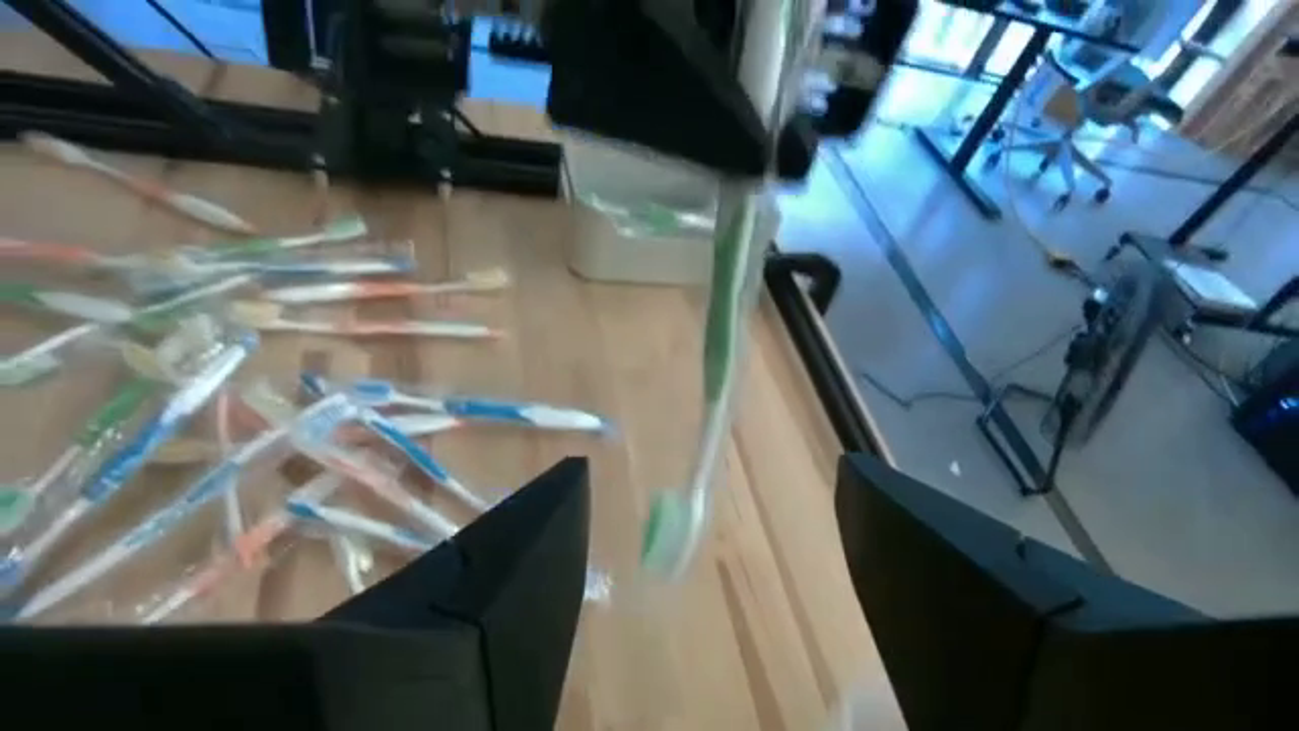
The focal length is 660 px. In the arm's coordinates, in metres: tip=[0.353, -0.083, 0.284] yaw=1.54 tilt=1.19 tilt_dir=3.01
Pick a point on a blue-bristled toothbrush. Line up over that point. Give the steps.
Blue-bristled toothbrush: at (124, 463)
Going straight down, the gripper lands: below the image
Gap right in the image: about -0.249 m
Gap up in the image: about 0.149 m
Image right, in the arm's axes = (cos(yaw), sin(yaw)) = (cos(1.54), sin(1.54)) = (0.031, 1.000)
Image up, in the arm's axes = (-sin(yaw), cos(yaw)) = (-1.000, 0.031)
Move = gap right * image right + gap up * image up = -0.249 * (0.031, 1.000) + 0.149 * (-1.000, 0.031) = (-0.157, -0.244) m
Target = tip + move = (0.353, -0.083) + (-0.157, -0.244) = (0.196, -0.327) m
Distance to move = sqrt((-0.157)^2 + (-0.244)^2) = 0.290 m
Lined up before moving (within 0.02 m)? 0.290 >= 0.02, so no
